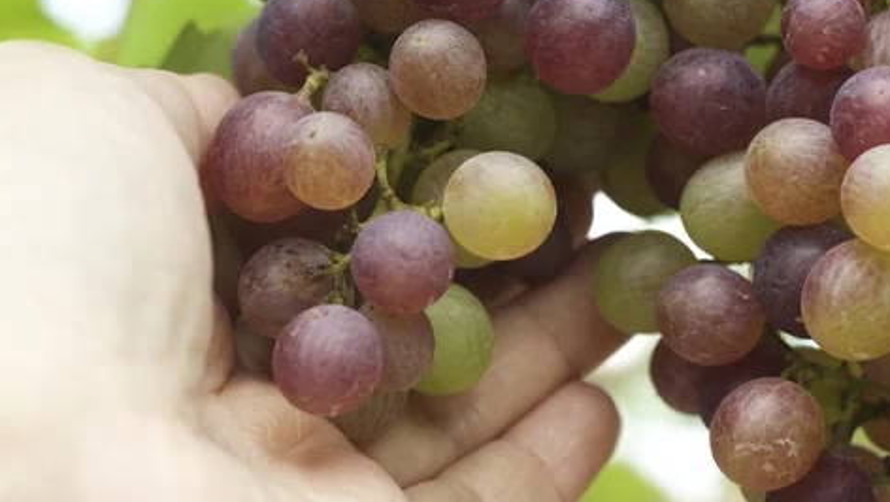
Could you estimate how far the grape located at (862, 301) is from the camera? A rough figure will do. Roughly 28 cm.
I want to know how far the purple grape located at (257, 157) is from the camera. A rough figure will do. The purple grape located at (257, 157) sits about 30 cm away.
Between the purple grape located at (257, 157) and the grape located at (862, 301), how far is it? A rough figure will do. That's roughly 10 cm.
